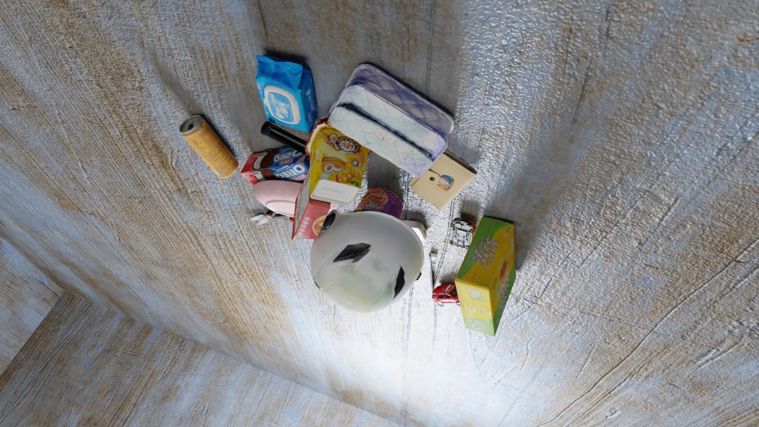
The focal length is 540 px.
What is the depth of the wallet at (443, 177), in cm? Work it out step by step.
Edge pixels: (462, 160), (424, 199)
Physical size: about 10.0 cm
Size in pixels = sqrt((462 - 424)^2 + (199 - 160)^2) = 54 px
Depth = focal length * physical size / size in pixels = 540 * 10.0 / 54 = 100.0 cm
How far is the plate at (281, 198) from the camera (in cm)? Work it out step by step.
Edge pixels: (253, 188), (301, 188)
Physical size: about 10.7 cm
Size in pixels = 301 - 253 = 48 px
Depth = focal length * physical size / size in pixels = 540 * 10.7 / 48 = 120.4 cm
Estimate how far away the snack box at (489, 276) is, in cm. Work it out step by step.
Edge pixels: (507, 220), (467, 328)
Physical size: about 23.2 cm
Size in pixels = sqrt((507 - 467)^2 + (328 - 220)^2) = 115 px
Depth = focal length * physical size / size in pixels = 540 * 23.2 / 115 = 108.9 cm
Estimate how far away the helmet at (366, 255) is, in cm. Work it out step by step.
Edge pixels: (310, 261), (423, 261)
Physical size: about 22.4 cm
Size in pixels = 423 - 310 = 113 px
Depth = focal length * physical size / size in pixels = 540 * 22.4 / 113 = 107.0 cm
